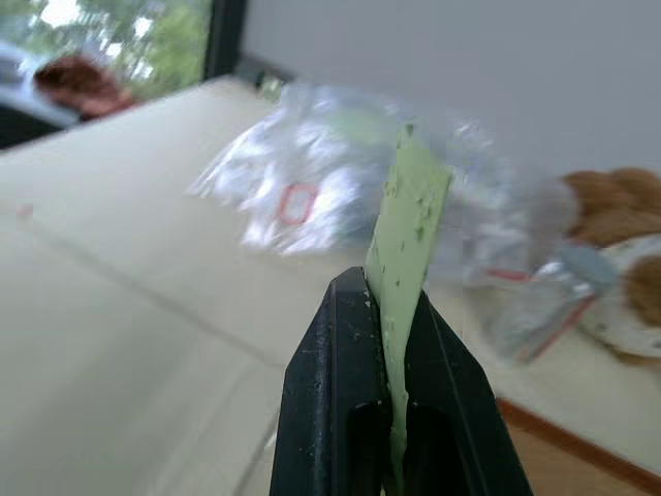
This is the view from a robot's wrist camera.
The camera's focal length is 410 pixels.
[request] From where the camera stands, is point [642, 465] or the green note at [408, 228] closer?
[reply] green note at [408, 228]
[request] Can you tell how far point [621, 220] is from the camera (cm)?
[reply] 40.4
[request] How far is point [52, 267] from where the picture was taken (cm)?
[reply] 29.7
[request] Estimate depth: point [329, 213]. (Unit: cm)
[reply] 39.4
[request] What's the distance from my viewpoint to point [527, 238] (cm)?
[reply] 39.4
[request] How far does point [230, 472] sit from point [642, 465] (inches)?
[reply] 12.4
